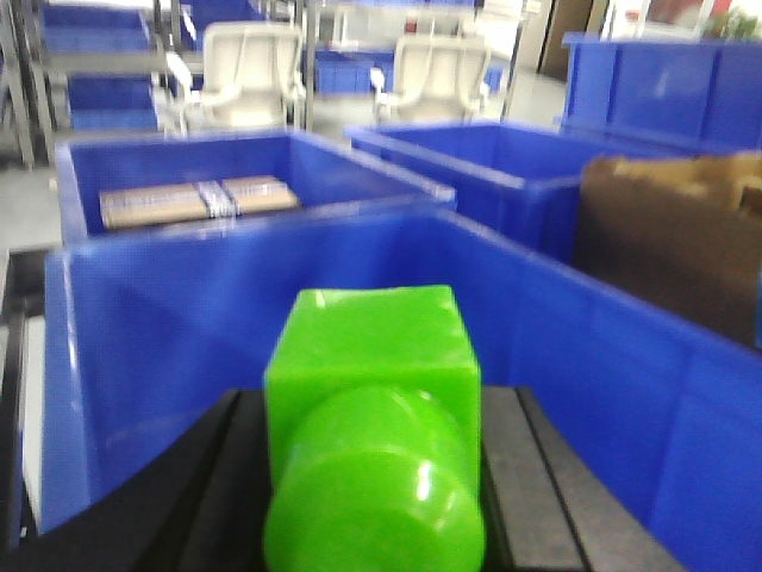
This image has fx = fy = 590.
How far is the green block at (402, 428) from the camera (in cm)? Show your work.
Actual size: about 3.2 cm
Opposite edges: (268, 428), (481, 428)
Size in the image = 481 - 268 = 213 px
Distance from the camera = focal length * actual size / size in the image = 590 * 3.2 / 213 = 8.9 cm
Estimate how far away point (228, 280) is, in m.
0.478
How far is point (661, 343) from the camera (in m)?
0.340
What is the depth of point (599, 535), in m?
0.071
